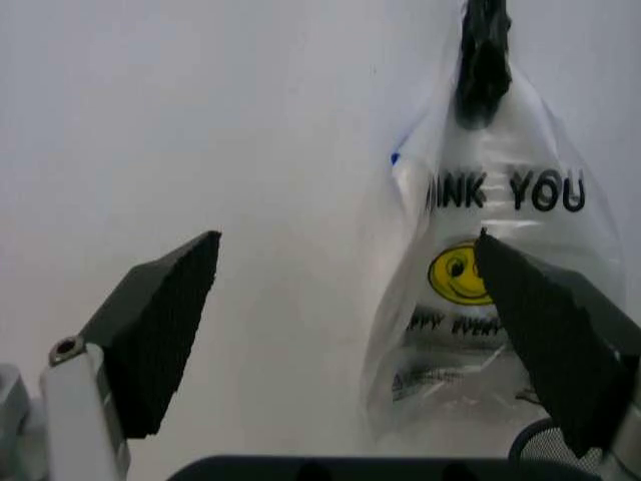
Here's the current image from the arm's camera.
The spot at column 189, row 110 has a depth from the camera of 376mm.
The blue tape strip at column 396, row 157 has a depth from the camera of 386mm.
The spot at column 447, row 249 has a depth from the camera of 437mm.
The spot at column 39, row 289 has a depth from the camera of 397mm.
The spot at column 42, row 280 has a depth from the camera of 395mm.
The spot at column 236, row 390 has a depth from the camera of 457mm.
